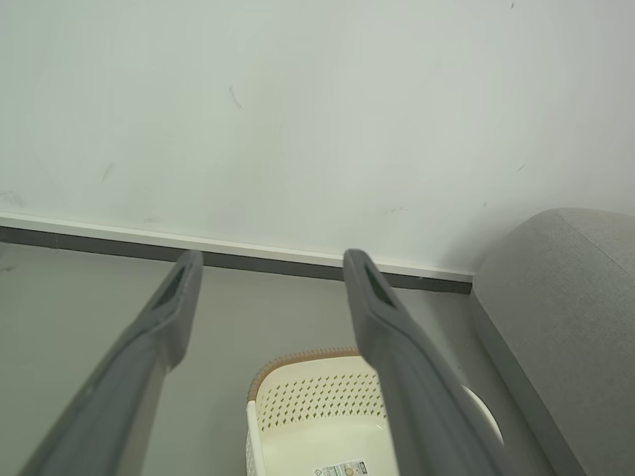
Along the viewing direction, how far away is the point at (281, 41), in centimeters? 52.5 cm
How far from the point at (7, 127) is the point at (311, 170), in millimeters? 522 mm
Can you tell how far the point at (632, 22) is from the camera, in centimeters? 61.8 cm
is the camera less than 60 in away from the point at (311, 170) yes
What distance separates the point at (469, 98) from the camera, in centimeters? 64.4 cm
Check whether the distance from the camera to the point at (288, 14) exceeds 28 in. no
